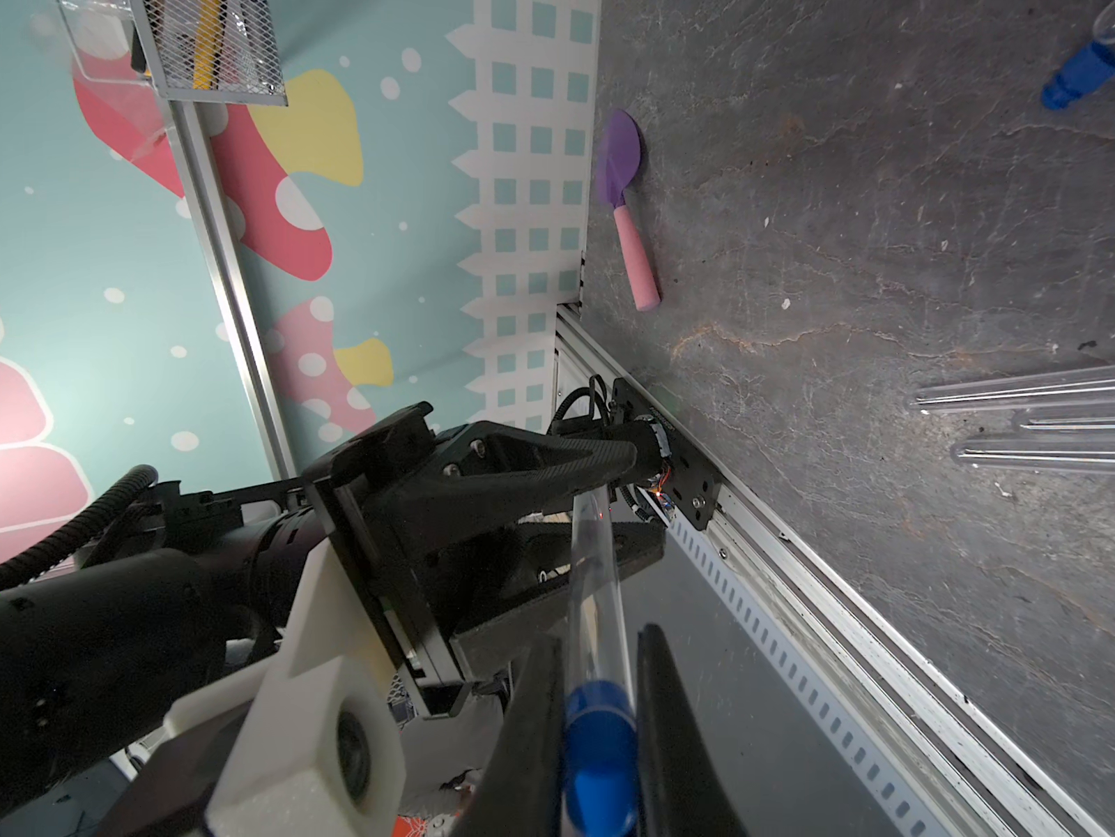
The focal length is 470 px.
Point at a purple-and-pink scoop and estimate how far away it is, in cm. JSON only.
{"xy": [626, 216], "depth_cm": 48.6}
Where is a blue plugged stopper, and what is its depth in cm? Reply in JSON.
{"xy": [598, 748], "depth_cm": 6.6}
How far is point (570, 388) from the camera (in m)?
0.75
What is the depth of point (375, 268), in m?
0.61
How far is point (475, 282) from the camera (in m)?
0.67
